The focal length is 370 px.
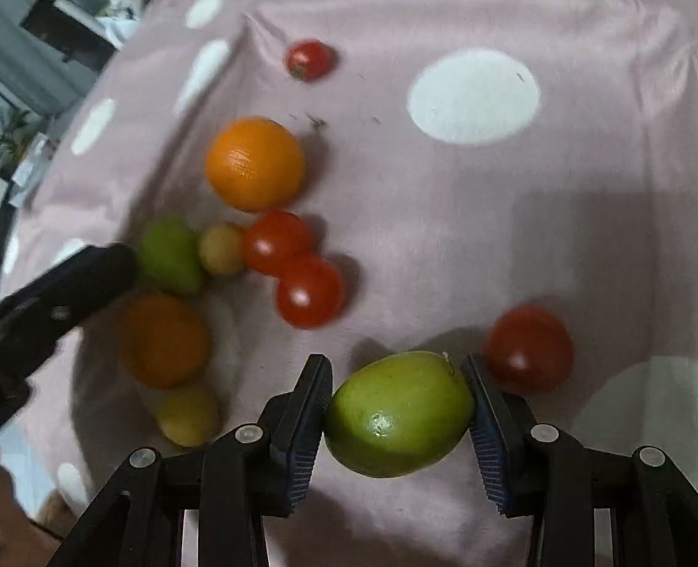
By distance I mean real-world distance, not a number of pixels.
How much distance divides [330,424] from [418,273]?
0.223 feet

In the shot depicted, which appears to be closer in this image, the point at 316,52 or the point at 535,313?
the point at 535,313

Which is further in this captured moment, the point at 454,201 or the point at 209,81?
the point at 209,81

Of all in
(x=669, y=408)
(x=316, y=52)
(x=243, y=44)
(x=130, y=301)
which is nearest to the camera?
(x=669, y=408)

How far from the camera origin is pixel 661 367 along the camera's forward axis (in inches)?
3.30

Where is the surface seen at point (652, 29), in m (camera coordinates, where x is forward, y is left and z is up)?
(0.107, -0.149, 0.130)

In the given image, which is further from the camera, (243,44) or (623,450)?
(243,44)

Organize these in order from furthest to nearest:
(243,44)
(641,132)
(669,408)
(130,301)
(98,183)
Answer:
(98,183), (243,44), (130,301), (641,132), (669,408)

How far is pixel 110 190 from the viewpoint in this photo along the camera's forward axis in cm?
24.4

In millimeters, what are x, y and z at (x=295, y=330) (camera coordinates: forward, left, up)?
(151, 22, -19)

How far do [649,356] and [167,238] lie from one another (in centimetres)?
19.9

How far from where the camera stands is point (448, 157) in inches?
6.04

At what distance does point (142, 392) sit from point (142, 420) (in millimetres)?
15

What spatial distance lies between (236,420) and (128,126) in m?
0.27

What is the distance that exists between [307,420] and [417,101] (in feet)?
0.51

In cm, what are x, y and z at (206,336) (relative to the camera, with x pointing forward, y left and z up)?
(16.2, 6.6, -2.5)

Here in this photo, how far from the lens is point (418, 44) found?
0.18 m

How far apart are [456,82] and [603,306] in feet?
0.43

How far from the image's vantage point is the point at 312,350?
146 mm

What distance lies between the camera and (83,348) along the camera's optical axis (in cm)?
15.6

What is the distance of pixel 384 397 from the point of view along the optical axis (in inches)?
3.59

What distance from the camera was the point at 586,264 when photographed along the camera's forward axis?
11.5 cm

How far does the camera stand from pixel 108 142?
273 millimetres
